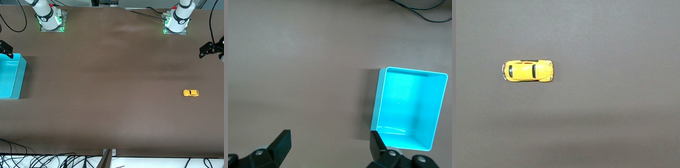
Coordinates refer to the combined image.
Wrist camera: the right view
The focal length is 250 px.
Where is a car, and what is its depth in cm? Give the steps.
Location: (528, 70)
Edge pixels: (502, 71), (553, 71)
Size in the image = 553 - 502 = 51 px
Actual size ≈ 10.9 cm
Distance from the camera = focal length * actual size / size in the image = 250 * 10.9 / 51 = 53.4 cm
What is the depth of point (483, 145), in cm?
58.6
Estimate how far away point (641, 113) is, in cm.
58.3
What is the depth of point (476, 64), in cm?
55.4
